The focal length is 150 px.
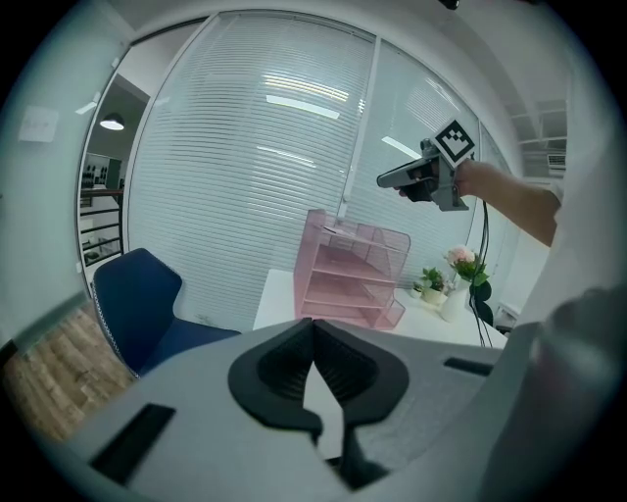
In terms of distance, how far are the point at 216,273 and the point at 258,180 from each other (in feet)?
1.49

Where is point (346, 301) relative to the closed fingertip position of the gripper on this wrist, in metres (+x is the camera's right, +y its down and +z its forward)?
(0.078, 0.084, 0.263)

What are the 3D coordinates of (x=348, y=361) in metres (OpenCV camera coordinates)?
(0.019, 0.061, 0.069)

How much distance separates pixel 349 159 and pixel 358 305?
59.4 centimetres

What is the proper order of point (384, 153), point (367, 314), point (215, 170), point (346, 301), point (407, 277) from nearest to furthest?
point (346, 301) < point (367, 314) < point (215, 170) < point (384, 153) < point (407, 277)

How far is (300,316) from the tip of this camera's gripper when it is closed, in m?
0.30

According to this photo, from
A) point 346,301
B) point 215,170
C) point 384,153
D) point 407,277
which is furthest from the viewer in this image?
point 407,277

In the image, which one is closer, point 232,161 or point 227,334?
point 232,161

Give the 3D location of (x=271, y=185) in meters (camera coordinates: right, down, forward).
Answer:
(-0.172, -0.263, 0.568)

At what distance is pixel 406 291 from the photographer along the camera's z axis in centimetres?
74.6

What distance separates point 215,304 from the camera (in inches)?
24.99

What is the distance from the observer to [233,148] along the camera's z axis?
0.51 metres

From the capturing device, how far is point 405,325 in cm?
44.3

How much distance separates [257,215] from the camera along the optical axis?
0.58 meters

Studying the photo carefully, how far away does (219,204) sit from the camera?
0.55 m

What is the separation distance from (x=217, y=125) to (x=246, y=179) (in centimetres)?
31.2

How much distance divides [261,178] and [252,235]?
0.24m

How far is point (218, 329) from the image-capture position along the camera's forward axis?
63.8 centimetres

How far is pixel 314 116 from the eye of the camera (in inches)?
20.65

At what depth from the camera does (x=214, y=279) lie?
0.61 metres

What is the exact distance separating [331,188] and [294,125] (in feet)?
1.06

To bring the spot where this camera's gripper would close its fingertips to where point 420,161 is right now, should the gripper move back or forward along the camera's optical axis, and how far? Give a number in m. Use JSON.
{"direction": "forward", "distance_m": 0.090}

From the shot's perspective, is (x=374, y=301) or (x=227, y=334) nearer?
(x=374, y=301)

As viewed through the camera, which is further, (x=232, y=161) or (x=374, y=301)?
(x=232, y=161)

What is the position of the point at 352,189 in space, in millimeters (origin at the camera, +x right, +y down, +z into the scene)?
(172, -268, 622)

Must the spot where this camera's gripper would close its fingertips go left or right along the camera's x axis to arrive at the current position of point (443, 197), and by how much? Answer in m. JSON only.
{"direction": "right", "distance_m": 0.226}

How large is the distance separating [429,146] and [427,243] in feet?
2.45
